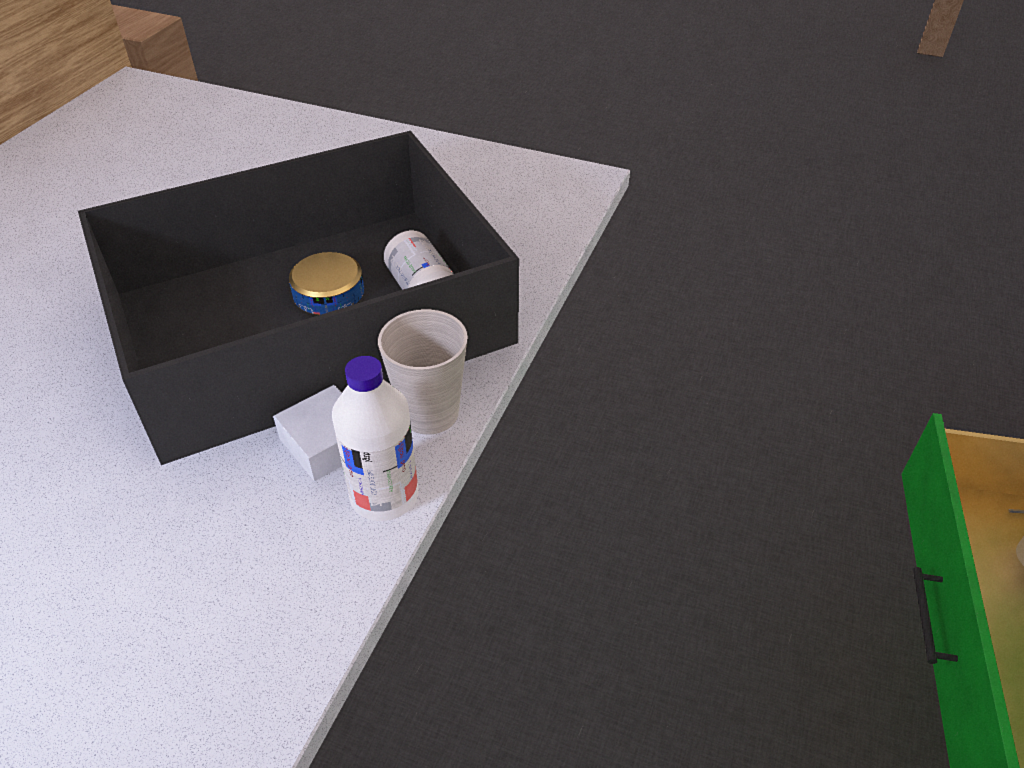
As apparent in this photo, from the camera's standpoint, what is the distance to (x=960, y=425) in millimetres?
1835

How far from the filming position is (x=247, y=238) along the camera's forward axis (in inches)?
42.00

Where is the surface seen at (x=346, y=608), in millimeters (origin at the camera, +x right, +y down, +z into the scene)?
(-143, 194, 739)

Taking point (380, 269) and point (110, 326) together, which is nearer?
point (110, 326)

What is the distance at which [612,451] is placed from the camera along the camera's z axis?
5.842 ft

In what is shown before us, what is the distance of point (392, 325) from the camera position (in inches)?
33.29

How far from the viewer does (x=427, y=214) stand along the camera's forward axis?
111.0cm

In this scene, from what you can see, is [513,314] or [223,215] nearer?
[513,314]

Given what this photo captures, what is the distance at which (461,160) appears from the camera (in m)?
1.26

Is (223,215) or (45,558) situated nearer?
(45,558)

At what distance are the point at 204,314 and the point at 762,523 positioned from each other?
3.679 ft

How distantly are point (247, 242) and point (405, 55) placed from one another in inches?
89.56

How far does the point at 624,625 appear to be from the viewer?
1.50 m

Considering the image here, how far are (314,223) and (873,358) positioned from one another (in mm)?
1413

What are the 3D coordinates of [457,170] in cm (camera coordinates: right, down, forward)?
(-7.9, -31.0, 124.1)

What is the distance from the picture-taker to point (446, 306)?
0.89 metres

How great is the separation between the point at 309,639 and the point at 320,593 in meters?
0.04
